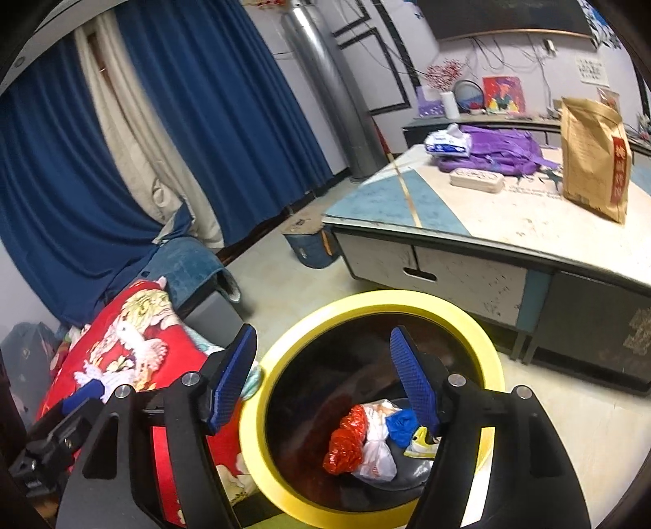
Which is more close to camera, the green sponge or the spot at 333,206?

no green sponge in view

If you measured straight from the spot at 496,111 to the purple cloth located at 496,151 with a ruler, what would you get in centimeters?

110 centimeters

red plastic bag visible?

yes

